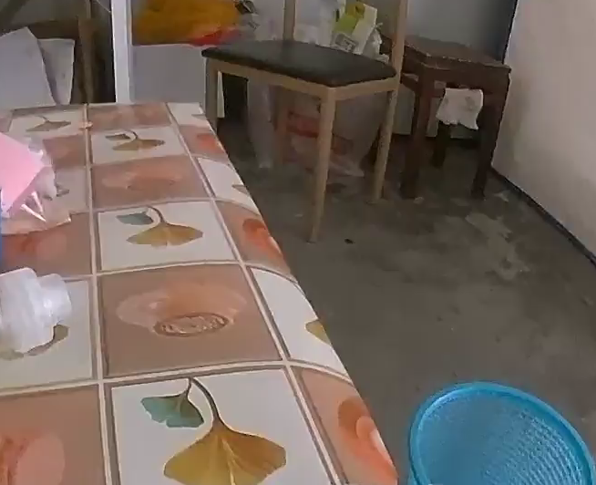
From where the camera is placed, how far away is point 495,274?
136.6 centimetres

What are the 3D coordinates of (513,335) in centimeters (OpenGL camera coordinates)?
(47.9, -18.1, -116.2)

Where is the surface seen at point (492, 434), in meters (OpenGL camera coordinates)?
(0.272, -0.242, -0.697)

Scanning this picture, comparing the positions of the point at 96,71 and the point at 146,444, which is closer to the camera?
the point at 146,444

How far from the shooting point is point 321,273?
1273 mm

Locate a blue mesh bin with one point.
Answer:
(499, 480)

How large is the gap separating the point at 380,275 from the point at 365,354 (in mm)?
289

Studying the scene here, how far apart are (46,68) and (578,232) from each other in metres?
1.681

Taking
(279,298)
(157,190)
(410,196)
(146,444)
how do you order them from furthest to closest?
(410,196), (157,190), (279,298), (146,444)

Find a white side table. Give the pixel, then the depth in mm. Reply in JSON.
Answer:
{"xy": [120, 15], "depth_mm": 1053}

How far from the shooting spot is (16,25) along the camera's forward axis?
1.843 meters

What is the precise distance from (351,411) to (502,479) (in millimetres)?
537

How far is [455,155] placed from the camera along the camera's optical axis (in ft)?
6.737

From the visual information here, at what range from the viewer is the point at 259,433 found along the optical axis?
0.799 ft

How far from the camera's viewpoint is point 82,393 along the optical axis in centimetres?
25.0

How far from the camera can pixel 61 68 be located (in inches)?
61.83

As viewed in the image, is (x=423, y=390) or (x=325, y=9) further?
(x=325, y=9)

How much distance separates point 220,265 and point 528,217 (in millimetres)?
1572

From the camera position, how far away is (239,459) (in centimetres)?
22.9
